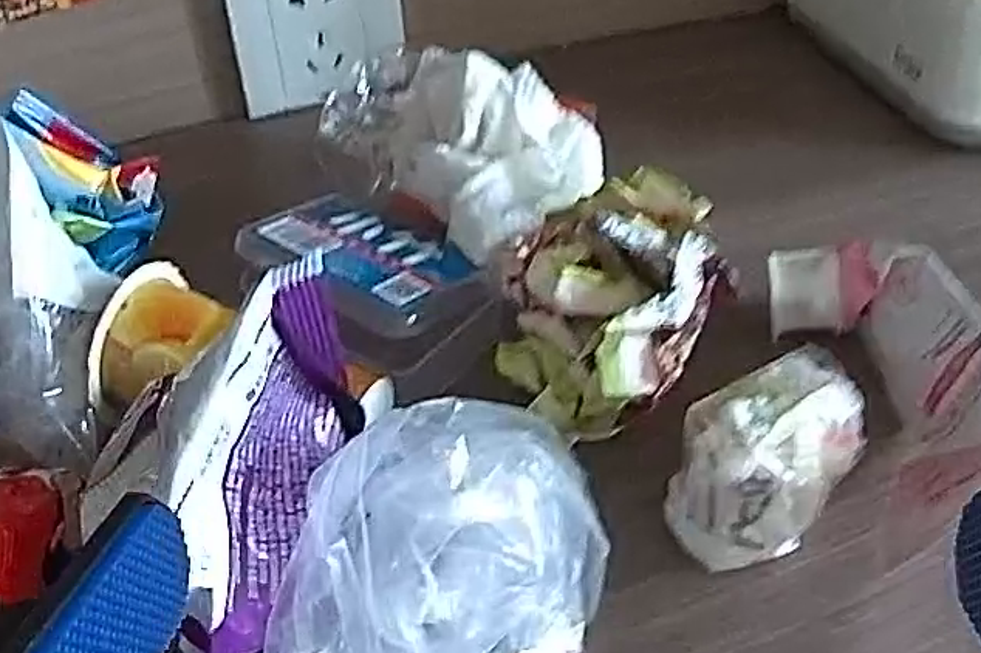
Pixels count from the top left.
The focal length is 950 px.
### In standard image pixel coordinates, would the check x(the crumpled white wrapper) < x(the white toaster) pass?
Yes

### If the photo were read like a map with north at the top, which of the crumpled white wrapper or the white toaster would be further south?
The crumpled white wrapper

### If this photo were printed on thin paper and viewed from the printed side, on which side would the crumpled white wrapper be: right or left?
Right

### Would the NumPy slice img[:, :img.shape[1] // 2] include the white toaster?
No

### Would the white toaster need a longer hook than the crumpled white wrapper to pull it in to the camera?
Yes

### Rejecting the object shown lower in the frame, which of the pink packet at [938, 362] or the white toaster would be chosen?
The white toaster

